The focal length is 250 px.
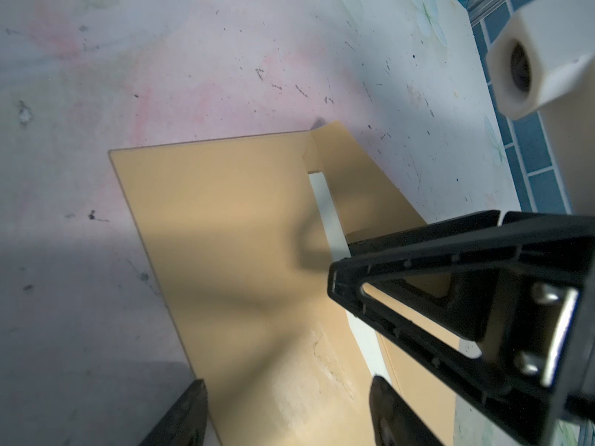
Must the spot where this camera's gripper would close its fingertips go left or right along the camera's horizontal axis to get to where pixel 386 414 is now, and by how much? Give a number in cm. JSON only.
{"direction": "right", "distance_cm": 3.2}

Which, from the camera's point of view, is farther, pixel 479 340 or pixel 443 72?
pixel 443 72

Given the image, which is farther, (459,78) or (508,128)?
(508,128)

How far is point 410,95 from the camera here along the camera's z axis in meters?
0.28

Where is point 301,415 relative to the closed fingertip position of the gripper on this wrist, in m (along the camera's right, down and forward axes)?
(0.007, 0.029, 0.025)

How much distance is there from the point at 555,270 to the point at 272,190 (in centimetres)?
11.1

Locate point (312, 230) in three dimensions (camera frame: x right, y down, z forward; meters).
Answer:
(0.009, 0.005, 0.147)

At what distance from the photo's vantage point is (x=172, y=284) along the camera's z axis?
9.6cm

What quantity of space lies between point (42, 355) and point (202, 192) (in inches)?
2.93

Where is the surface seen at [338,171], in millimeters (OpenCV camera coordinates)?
(26, -30, 165)

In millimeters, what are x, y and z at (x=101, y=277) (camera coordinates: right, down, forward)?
(-69, 18, 84)

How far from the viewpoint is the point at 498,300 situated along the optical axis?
0.09 meters

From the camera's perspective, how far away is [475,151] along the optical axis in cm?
36.6

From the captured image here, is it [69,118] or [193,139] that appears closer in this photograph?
[69,118]

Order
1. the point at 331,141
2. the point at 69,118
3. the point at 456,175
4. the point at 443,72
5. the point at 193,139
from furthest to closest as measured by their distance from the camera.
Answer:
1. the point at 443,72
2. the point at 456,175
3. the point at 331,141
4. the point at 193,139
5. the point at 69,118

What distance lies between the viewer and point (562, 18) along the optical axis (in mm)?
92

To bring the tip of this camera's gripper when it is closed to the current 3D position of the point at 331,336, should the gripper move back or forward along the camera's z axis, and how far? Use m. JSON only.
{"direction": "forward", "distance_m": 0.047}

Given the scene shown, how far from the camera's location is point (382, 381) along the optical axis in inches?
3.34

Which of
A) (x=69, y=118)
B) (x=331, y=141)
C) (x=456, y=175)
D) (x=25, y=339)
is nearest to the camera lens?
(x=25, y=339)

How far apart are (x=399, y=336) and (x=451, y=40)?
46.2 cm

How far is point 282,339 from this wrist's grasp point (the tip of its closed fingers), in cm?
2.9

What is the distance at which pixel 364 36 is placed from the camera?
241 millimetres

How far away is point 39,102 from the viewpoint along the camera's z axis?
86 millimetres

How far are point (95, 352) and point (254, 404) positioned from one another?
2.54 inches

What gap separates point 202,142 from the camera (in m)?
0.12

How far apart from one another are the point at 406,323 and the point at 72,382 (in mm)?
116

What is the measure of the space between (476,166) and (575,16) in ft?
1.01
